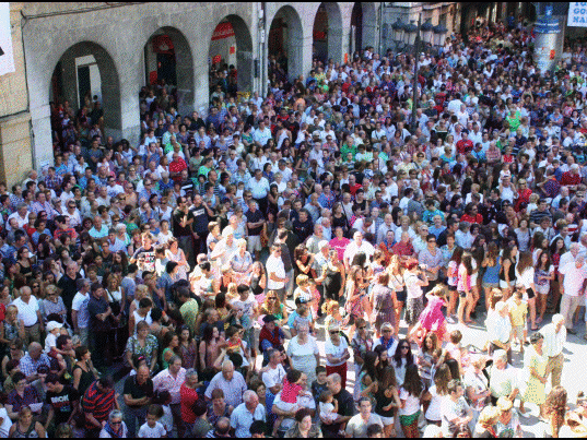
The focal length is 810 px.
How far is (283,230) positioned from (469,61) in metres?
16.6

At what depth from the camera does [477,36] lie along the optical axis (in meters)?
31.9

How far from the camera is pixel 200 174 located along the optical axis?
1411 cm

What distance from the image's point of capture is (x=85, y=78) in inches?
858

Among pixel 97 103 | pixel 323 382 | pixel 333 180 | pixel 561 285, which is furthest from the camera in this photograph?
pixel 97 103

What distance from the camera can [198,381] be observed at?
8.85 metres

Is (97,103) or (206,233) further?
(97,103)

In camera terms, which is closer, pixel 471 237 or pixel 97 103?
pixel 471 237

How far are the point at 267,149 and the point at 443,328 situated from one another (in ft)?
22.3

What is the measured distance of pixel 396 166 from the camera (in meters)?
15.6

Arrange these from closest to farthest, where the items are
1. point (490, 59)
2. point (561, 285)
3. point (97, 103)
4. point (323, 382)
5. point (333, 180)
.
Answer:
point (323, 382) < point (561, 285) < point (333, 180) < point (97, 103) < point (490, 59)

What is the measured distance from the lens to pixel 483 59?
89.7 feet

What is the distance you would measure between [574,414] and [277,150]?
32.4 feet

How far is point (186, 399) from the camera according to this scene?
8.24m

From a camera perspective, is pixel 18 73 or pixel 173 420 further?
pixel 18 73

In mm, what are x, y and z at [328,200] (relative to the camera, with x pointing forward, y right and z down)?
(13534, 583, -328)

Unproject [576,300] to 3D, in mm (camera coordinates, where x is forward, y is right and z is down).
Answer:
(11481, 4010, 1146)

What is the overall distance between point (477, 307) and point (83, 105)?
1323 cm

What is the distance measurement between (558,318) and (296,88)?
13866mm

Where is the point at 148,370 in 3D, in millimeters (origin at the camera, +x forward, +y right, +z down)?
(8318, -1485, 1541)

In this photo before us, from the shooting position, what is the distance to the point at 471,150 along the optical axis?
55.3 ft

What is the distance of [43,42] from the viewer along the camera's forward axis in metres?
15.8

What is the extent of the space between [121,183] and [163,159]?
1.17 meters
